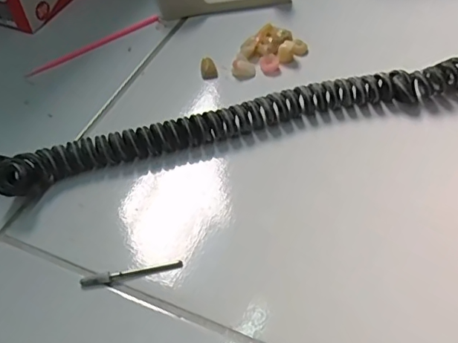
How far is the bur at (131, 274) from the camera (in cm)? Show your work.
Edge pixels: (79, 283), (183, 266)
True span ≈ 4.7 cm
Span in pixels = √((183 - 79)² + (283 - 266)²) = 105 px
Focal length ≈ 500 px
Distance from the camera = focal length · true span / span in pixels = 500 · 4.7 / 105 = 22.4 cm
